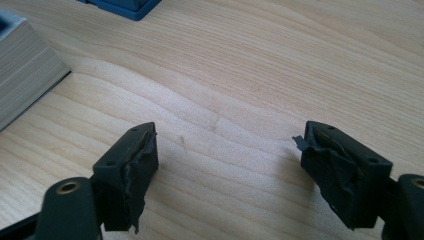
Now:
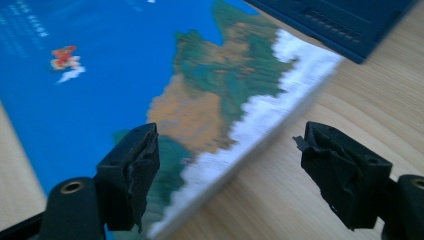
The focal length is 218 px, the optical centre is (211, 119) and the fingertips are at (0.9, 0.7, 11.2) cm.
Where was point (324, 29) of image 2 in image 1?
out of view
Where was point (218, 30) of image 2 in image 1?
out of view
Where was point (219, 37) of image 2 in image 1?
out of view
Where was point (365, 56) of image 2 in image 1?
[139, 10]
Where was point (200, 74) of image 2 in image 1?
out of view
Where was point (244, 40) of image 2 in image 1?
out of view
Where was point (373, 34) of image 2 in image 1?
out of view
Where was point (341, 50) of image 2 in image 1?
[109, 8]
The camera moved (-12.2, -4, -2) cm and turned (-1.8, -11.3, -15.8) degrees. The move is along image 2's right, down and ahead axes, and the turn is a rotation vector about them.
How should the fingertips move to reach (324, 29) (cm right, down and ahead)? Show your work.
Same point in image 1: out of view, so can't triangulate
Depth: about 19.0 cm
Right of the camera = (x - centre x) * depth / focal length = (324 - 211) * 19.0 / 218 = 9.8 cm
Down from the camera = (y - centre y) * depth / focal length = (29 - 119) * 19.0 / 218 = -7.8 cm
Offset = (right, down, depth) - fingertips = (9.8, -7.8, 19.0) - (0.9, 0.7, 11.2) = (8.9, -8.5, 7.8) cm
Between the fingers? no
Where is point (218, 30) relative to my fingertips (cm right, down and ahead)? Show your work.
Same point in image 1: out of view, so can't triangulate
Depth: about 14.8 cm
Right of the camera = (x - centre x) * depth / focal length = (218 - 211) * 14.8 / 218 = 0.5 cm
Down from the camera = (y - centre y) * depth / focal length = (30 - 119) * 14.8 / 218 = -6.0 cm
Offset = (right, down, depth) - fingertips = (0.5, -6.0, 14.8) - (0.9, 0.7, 11.2) = (-0.4, -6.7, 3.6) cm
Between the fingers? no
